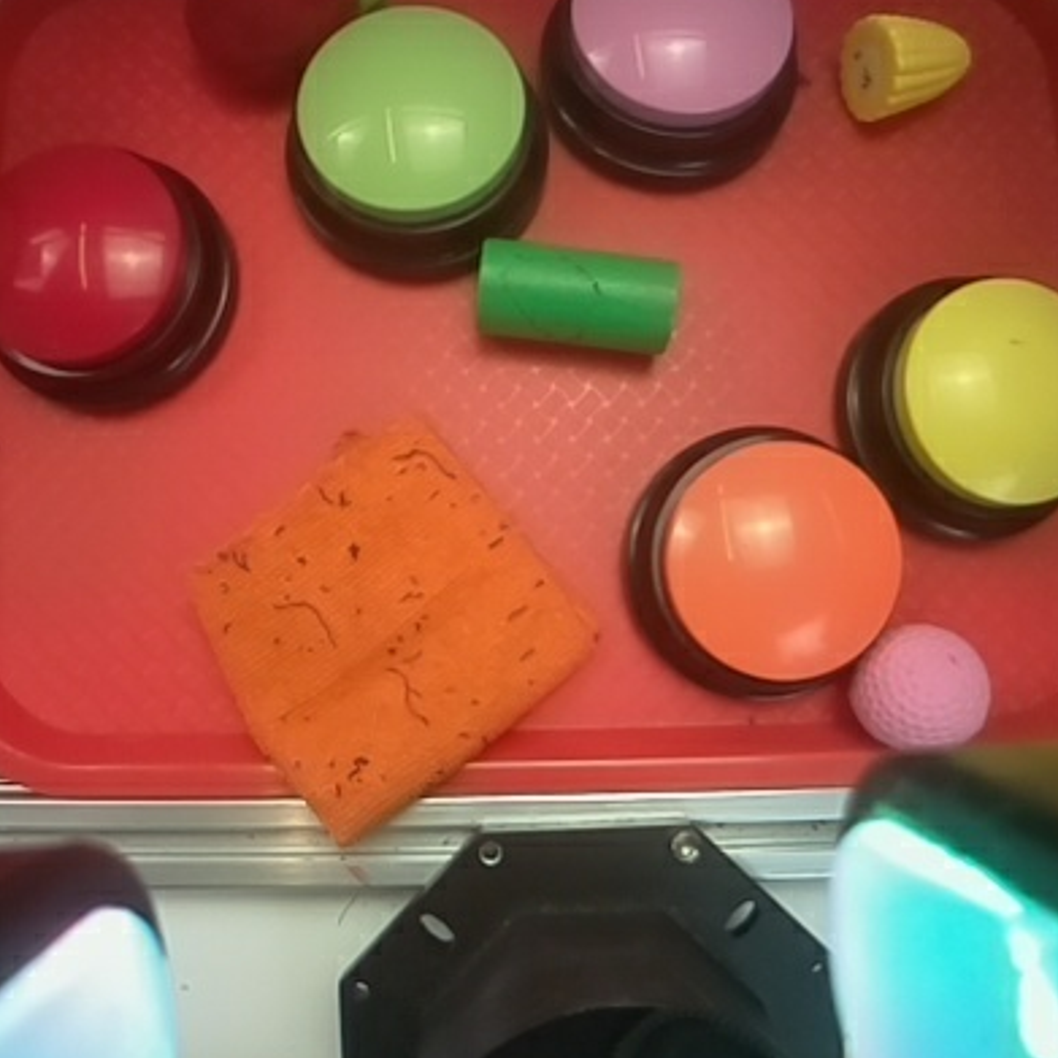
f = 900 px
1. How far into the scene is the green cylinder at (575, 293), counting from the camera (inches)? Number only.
10.9
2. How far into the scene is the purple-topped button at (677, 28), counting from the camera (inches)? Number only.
10.9
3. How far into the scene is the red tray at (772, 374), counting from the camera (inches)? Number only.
11.9
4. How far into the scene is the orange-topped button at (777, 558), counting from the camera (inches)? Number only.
10.6
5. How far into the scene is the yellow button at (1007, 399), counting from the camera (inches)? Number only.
10.5
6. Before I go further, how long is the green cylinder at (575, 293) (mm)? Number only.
63
